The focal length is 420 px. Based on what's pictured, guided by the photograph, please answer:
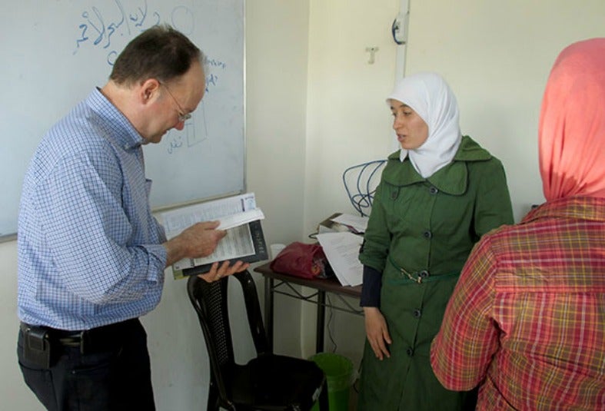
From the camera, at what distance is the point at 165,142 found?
5.02 feet

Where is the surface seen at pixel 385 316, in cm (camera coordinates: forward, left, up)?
(136, -27, -36)

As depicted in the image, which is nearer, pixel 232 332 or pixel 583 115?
pixel 583 115

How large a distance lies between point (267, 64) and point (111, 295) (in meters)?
1.48

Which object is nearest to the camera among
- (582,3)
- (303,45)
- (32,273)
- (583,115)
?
(583,115)

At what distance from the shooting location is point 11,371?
1.18 m

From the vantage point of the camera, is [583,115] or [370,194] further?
[370,194]

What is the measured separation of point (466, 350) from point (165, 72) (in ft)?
2.79

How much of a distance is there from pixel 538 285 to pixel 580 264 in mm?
62

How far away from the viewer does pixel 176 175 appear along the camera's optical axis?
5.24 feet

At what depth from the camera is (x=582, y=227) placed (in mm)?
598

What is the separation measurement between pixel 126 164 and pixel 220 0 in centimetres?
104

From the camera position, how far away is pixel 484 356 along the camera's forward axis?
75 cm

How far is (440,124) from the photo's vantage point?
128 centimetres

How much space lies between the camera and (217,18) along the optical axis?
1.67 m

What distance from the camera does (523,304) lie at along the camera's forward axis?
0.63 meters

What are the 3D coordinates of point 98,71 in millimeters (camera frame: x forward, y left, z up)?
(1274, 626, 412)

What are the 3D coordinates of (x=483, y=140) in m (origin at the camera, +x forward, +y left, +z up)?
(1.97, -0.86, 0.31)

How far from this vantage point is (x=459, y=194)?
120 cm

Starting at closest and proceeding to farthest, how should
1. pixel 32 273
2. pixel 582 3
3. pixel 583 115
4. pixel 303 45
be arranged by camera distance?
pixel 583 115
pixel 32 273
pixel 582 3
pixel 303 45

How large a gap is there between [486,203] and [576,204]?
24.0 inches

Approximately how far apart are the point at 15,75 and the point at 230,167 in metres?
0.91

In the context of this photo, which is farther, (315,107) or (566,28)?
(315,107)
